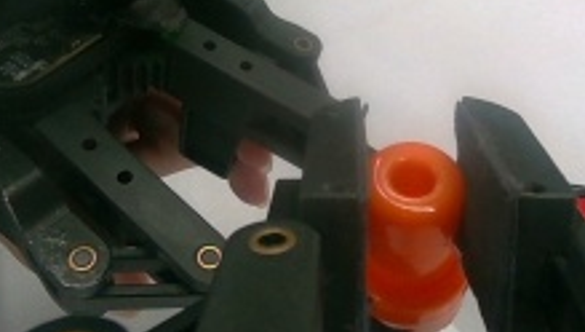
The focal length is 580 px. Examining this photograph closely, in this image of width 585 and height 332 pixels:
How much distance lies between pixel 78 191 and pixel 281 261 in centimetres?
6.9

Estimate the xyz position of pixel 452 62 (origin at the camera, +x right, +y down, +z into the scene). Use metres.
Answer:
(0.099, -0.063, 0.346)

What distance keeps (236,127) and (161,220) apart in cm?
4.1

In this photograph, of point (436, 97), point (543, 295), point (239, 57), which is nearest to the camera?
point (543, 295)

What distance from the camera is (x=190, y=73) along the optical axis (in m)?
0.142

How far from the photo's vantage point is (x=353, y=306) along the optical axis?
0.073 m

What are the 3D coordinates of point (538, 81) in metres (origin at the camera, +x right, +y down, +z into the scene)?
(0.139, -0.047, 0.313)

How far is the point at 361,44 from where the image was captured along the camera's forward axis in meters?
0.384

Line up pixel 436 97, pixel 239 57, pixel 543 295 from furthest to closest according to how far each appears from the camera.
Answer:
pixel 436 97 > pixel 239 57 > pixel 543 295

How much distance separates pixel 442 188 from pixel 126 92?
8.9 cm

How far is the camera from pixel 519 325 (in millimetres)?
71

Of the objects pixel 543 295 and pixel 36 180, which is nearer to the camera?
pixel 543 295

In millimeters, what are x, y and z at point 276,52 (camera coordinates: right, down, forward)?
(-4, -29, 149)

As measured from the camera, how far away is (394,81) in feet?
1.121

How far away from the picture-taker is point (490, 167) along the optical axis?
7.5cm

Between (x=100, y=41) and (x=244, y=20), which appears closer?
(x=100, y=41)

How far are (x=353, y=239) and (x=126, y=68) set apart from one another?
8.9cm

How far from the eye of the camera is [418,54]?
361 millimetres

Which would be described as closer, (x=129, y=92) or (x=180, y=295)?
(x=180, y=295)

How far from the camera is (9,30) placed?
0.398 feet

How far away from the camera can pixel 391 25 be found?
398 millimetres

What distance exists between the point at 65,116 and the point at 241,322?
81mm
